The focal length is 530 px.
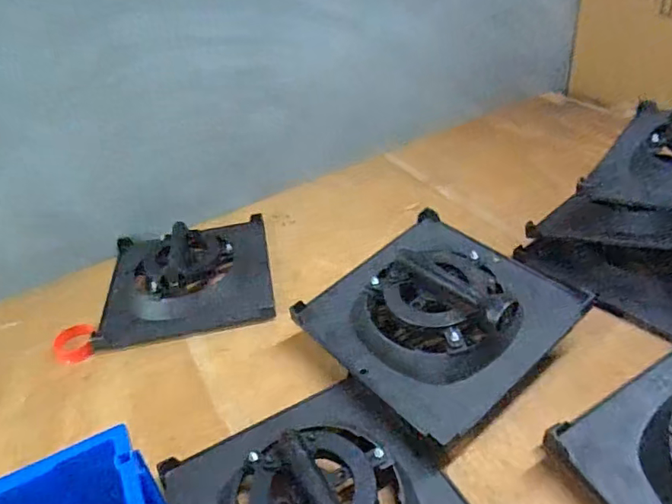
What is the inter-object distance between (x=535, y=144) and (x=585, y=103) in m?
0.343

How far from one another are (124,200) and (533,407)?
2.664 feet

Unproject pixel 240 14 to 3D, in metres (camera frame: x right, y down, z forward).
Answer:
(-0.192, -0.473, 1.050)

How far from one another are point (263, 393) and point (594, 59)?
124.6 cm

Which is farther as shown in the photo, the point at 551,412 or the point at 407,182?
the point at 407,182

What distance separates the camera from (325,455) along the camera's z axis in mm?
583

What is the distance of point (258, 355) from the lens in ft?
2.635

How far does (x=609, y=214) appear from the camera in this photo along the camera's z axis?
82.9cm

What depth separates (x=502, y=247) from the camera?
92.8cm

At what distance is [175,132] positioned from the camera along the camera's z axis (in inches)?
41.75

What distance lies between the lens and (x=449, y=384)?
64.0cm

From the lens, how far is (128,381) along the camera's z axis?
0.777 m

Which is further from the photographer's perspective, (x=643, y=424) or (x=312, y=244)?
(x=312, y=244)

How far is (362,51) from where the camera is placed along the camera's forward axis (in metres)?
1.167

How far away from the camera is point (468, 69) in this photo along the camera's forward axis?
4.357ft

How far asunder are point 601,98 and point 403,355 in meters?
1.139

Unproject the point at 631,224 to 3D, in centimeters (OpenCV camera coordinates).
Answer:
(45.0, -4.1, 81.1)

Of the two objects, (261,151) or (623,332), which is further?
(261,151)

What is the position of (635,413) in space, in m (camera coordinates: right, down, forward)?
(0.330, 0.178, 0.586)

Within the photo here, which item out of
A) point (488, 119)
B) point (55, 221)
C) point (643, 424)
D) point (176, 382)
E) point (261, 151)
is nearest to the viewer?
point (643, 424)

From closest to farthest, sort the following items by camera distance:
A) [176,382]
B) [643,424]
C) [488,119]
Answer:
[643,424] → [176,382] → [488,119]

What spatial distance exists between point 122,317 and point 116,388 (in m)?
0.142

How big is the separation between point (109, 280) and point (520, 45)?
3.775 ft
